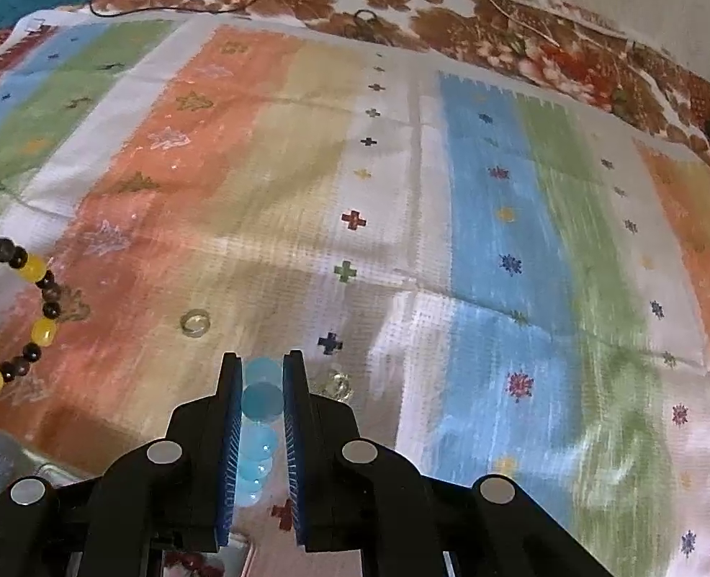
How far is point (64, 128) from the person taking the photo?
369mm

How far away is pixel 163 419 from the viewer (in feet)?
0.801

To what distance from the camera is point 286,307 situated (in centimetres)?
30.4

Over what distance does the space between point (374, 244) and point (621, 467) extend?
27.0 cm

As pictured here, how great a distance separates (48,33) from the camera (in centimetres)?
50.6

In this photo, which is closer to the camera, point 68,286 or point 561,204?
point 68,286

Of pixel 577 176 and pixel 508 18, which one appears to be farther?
pixel 508 18

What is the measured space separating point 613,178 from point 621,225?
0.313 ft

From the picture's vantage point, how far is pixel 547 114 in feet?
1.825

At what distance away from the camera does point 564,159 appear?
49.6 cm

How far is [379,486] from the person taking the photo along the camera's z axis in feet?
0.238

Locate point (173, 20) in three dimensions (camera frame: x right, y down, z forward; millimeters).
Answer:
(-258, -407, 539)

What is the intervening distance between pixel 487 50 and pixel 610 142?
0.250m

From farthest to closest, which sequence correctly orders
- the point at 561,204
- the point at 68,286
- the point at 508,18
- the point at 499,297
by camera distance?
1. the point at 508,18
2. the point at 561,204
3. the point at 499,297
4. the point at 68,286

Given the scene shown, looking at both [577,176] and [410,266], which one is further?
[577,176]

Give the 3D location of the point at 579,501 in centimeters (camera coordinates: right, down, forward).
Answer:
(16.5, 14.9, 25.9)

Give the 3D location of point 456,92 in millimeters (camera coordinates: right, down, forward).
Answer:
(143, -252, 535)

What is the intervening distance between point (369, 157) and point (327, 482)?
37.3 centimetres

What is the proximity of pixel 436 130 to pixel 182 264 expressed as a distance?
0.311m

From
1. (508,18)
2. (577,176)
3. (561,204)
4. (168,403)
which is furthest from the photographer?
(508,18)

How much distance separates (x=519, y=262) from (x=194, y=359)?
0.907 feet

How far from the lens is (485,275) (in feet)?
1.162

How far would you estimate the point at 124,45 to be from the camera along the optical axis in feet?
1.584
